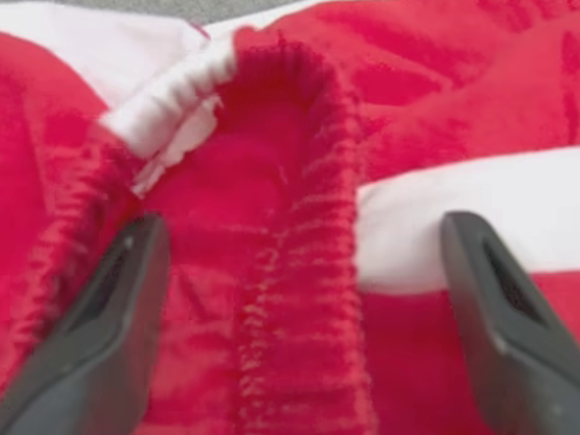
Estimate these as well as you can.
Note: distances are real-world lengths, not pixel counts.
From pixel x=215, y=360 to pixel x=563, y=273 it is 5 centimeters.
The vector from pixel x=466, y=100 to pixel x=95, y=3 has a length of 10 centimeters.
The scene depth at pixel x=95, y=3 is 17 centimeters.
